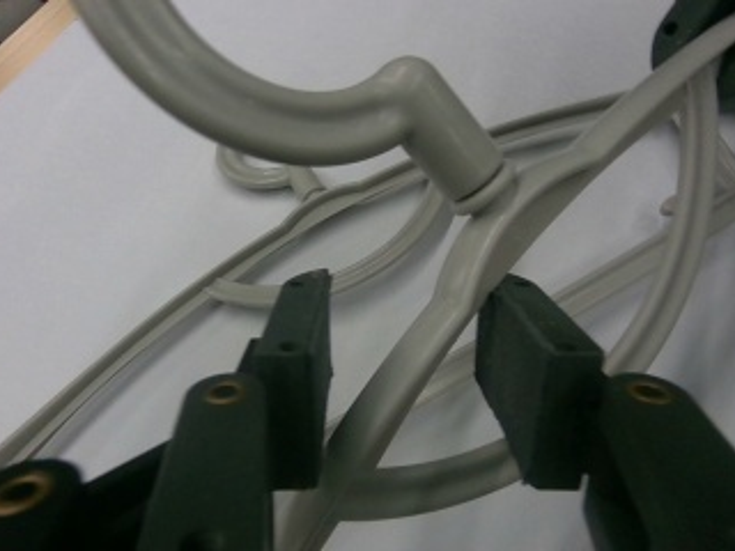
Is the surface at column 143, row 311 or the surface at column 667, row 405 the nearer one?
=> The surface at column 667, row 405, by the look of it.
Is the surface at column 591, row 299 or the surface at column 540, row 375 the nearer one?
=> The surface at column 540, row 375, by the look of it.
Q: distance between the surface at column 540, row 375 and the surface at column 655, row 173? Report lengths in meters.
=> Around 0.188 m.
Say the depth of the surface at column 655, row 173. Report lengths in meters.
=> About 0.222 m from the camera.
